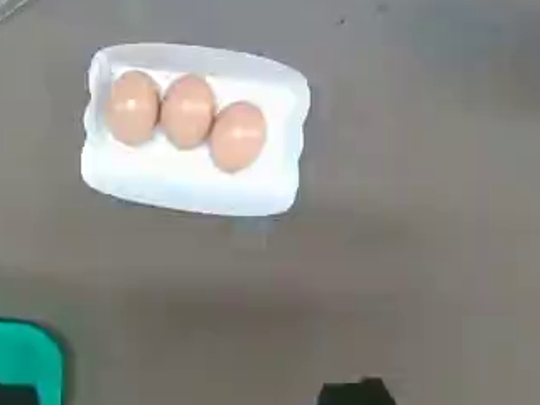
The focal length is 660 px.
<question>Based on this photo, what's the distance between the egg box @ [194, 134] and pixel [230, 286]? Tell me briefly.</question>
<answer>Around 13.9 centimetres, point to point.</answer>
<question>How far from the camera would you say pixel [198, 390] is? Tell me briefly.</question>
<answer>57.6 centimetres from the camera.</answer>
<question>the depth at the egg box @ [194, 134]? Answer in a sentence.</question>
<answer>The egg box @ [194, 134] sits about 50.6 centimetres away.</answer>
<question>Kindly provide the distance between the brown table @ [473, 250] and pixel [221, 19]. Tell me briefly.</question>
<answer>Estimated: 28.8 centimetres.</answer>
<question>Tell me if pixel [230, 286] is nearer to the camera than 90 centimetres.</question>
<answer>yep</answer>
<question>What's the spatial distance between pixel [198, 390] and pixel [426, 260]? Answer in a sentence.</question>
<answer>My estimate is 22.8 centimetres.</answer>
